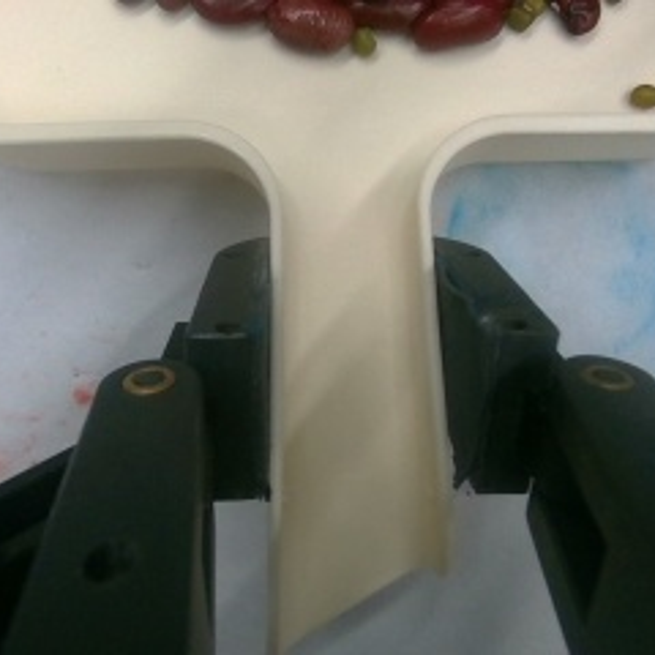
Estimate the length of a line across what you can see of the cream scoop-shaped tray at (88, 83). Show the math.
Real size: about 9.6 cm
Edges: (338, 55), (338, 612)
Size in pixels = 612 - 55 = 557 px
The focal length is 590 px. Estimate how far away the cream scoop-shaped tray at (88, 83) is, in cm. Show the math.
Depth = focal length * real size / size in pixels = 590 * 9.6 / 557 = 10.2 cm
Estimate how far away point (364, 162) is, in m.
0.106
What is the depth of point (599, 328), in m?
0.117
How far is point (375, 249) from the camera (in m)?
0.103
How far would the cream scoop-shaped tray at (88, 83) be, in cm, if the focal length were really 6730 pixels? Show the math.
Depth = focal length * real size / size in pixels = 6730 * 9.6 / 557 = 116.0 cm
